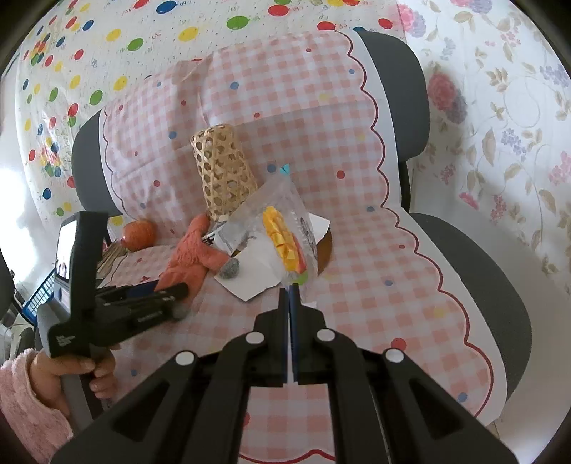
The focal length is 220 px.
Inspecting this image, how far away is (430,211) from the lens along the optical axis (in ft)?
1.895

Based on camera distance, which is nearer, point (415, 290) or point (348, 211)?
point (415, 290)

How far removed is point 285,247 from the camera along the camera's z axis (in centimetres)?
12.9

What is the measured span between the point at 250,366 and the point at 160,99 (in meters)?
0.421

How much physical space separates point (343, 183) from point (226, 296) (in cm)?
26.1

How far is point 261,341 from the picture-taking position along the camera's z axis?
7.5 cm

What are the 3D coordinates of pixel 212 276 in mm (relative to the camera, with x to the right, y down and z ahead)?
(-93, 45, 271)

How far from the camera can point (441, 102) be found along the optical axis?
0.374 meters

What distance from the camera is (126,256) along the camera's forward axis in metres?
0.376

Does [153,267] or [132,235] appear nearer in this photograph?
[153,267]

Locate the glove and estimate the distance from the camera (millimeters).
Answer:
[193,250], 281 millimeters

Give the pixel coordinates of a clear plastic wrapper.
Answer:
(274, 225)

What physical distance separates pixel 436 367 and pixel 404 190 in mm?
313

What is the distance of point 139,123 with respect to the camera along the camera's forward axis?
30.6 cm

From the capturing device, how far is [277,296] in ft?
0.778

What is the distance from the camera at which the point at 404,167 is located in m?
0.333

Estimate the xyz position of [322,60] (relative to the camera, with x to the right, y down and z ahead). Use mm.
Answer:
(61, -297, 267)

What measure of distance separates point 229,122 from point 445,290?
37.8 cm

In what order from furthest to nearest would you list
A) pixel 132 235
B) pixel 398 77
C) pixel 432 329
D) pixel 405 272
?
pixel 132 235, pixel 398 77, pixel 405 272, pixel 432 329
